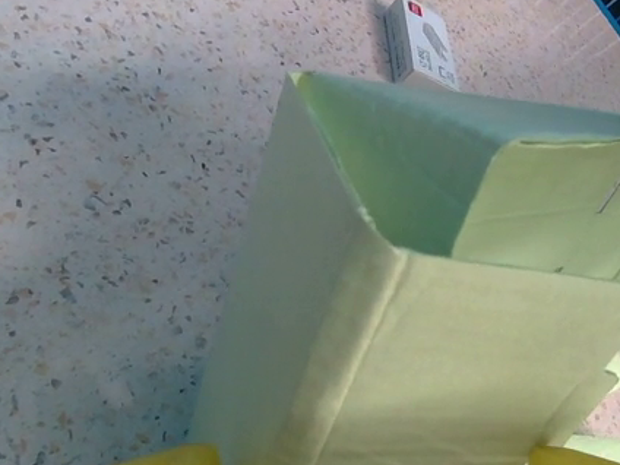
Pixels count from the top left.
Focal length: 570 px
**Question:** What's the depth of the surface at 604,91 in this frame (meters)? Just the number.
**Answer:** 0.450

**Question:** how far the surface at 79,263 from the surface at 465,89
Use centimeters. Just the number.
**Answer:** 23.6

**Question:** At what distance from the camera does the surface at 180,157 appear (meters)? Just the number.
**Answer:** 0.188

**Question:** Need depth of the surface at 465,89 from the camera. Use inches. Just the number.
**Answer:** 12.4

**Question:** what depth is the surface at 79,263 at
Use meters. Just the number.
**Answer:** 0.154

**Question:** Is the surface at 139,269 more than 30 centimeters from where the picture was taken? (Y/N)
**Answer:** N

